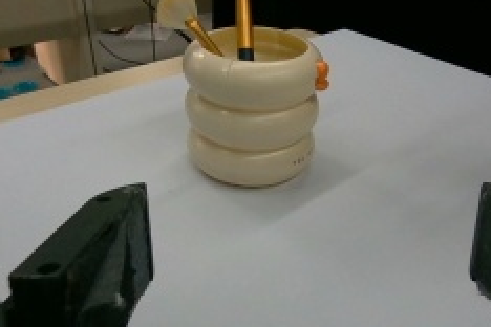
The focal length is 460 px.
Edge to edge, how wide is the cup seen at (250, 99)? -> Around 0.097 meters across.
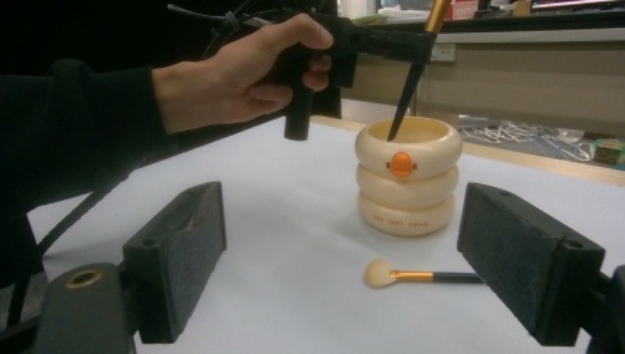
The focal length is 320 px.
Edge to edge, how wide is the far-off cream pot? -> Around 0.095 meters across.
